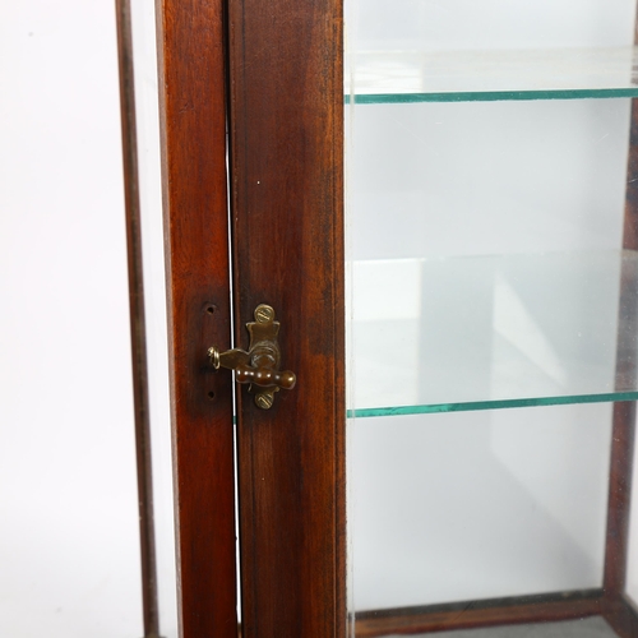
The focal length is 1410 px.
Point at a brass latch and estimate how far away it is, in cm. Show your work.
Position in the image: (258, 359)
Endpoints: (257, 306), (263, 408)
Span in the image = √((263 − 257)² + (408 − 306)²) = 102 px
True span ≈ 5.3 cm
Distance from the camera = focal length × true span ÷ span in the image = 1410 × 5.3 ÷ 102 = 73.3 cm
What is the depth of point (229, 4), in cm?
71.0
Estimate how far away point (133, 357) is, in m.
0.865
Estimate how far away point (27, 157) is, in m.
0.884
